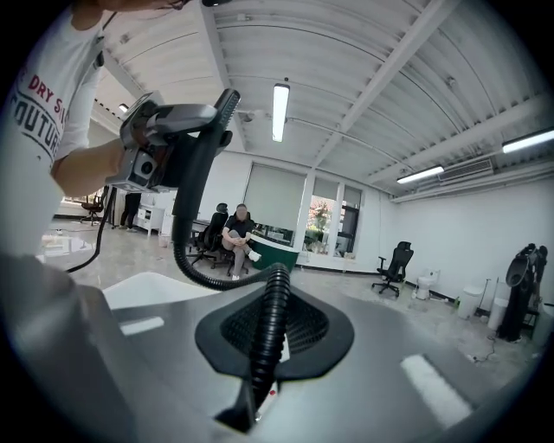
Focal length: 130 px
Compute the norm of the vector from the spot at x=216, y=189 to the spot at x=343, y=182. I need it in feet. Return JSON.
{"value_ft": 11.5}
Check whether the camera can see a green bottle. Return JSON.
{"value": false}
Locate a chair with one point. Return JSON.
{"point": [213, 232]}
